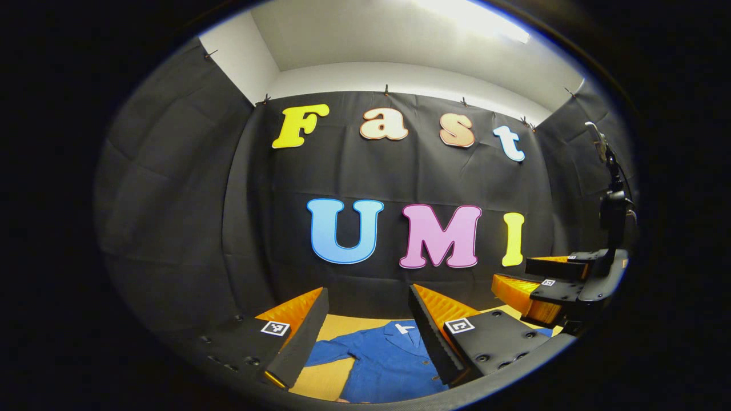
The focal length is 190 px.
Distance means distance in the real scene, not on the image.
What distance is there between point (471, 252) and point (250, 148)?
1294 mm

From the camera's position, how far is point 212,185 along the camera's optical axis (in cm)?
66.1

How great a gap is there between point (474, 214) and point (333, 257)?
0.69 meters

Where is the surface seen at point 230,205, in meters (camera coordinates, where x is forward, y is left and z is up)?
(0.728, 0.672, 0.020)

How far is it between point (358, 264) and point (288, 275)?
13.87 inches

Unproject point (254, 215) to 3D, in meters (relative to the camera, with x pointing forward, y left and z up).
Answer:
(0.791, 0.554, -0.038)

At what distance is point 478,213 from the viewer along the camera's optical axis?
758 millimetres

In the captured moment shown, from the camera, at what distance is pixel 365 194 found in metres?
0.80

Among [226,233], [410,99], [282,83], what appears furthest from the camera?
[282,83]

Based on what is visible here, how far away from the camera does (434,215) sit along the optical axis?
76.9 cm

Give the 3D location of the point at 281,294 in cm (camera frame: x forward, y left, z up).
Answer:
(76.5, 42.5, -49.5)

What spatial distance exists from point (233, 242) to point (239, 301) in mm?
377

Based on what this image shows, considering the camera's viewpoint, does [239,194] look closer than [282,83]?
Yes

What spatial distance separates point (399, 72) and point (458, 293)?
1.74 metres

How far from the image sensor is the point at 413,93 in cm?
98.5

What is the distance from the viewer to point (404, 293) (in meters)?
0.75

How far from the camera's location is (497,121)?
2.797 feet

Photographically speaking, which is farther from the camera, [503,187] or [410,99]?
[410,99]

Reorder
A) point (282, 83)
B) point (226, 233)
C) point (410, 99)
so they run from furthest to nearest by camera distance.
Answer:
point (282, 83)
point (410, 99)
point (226, 233)

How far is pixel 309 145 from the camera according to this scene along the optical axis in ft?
2.73

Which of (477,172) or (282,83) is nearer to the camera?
(477,172)

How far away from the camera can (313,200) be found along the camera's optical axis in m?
0.79

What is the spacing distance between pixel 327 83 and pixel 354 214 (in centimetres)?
114.3
